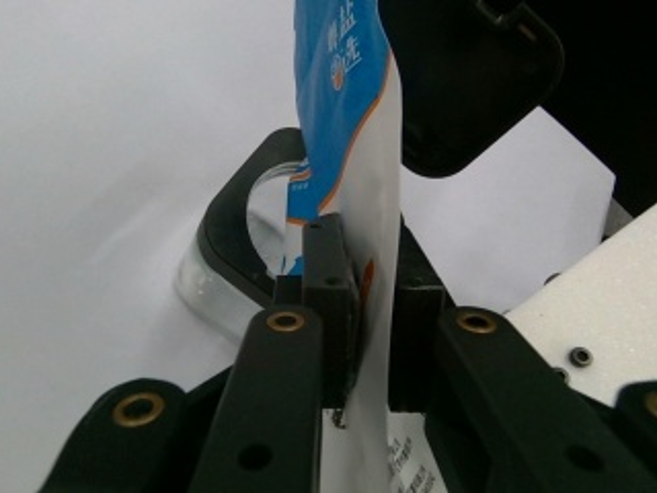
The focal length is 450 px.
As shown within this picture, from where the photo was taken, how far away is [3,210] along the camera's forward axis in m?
0.203

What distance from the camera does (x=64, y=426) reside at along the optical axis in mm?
184

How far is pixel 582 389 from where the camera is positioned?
0.333 feet

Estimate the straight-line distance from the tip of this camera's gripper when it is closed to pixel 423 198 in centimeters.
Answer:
22.7

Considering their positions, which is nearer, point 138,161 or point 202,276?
point 202,276

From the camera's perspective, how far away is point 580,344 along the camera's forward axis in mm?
105

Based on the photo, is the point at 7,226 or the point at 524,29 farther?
the point at 7,226

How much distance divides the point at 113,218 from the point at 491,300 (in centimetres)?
25.0

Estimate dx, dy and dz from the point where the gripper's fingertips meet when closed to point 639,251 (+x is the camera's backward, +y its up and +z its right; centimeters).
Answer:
(-0.1, 0.1, 7.2)

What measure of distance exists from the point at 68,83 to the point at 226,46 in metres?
0.105

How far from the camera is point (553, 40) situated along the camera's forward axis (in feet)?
0.517

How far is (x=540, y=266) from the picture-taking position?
0.355 meters

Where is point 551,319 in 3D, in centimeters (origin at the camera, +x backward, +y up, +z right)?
(-10.8, -1.7, 5.3)

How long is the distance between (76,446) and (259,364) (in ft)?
0.081

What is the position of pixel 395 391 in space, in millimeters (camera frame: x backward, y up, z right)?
(-87, -28, 13)

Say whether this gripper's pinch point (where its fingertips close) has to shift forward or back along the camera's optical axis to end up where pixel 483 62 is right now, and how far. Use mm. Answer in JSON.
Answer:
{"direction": "forward", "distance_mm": 54}

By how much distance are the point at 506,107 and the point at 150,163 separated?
18.1cm

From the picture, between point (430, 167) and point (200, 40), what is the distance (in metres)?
0.188

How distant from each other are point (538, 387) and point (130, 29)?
0.299 m

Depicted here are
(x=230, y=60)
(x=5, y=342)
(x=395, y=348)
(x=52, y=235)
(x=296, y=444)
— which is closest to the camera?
(x=296, y=444)

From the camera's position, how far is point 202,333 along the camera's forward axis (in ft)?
0.735

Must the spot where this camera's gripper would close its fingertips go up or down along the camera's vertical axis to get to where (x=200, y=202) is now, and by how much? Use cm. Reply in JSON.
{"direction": "up", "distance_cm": 2.7}

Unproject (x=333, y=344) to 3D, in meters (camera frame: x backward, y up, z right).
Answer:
(-0.083, -0.018, 0.001)

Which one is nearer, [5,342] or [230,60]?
[5,342]

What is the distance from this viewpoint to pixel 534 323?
0.355 feet

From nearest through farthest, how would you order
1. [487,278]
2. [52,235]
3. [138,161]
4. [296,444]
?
[296,444] → [52,235] → [138,161] → [487,278]

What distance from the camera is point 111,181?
9.08 inches
